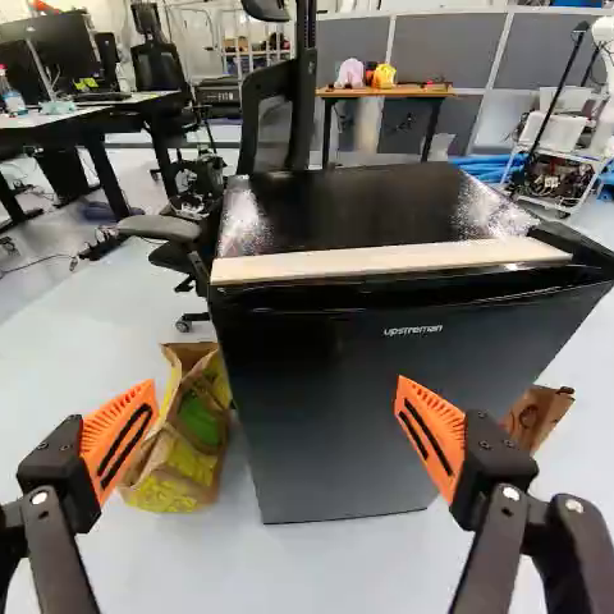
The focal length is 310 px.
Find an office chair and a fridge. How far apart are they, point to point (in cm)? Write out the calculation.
Office chair: at (270, 122), depth ≈ 72.7 cm
Fridge: at (347, 409), depth ≈ 46.7 cm
Difference in the image plane ≈ 62.6 cm
Depth difference = 72.7 - 46.7 = 26.0 cm
Distance = √(difference in the image plane² + depth difference²) = √(62.6² + 26.0²) = 67.8 cm
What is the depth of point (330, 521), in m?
0.854
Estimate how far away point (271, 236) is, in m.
0.415
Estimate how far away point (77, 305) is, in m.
1.647
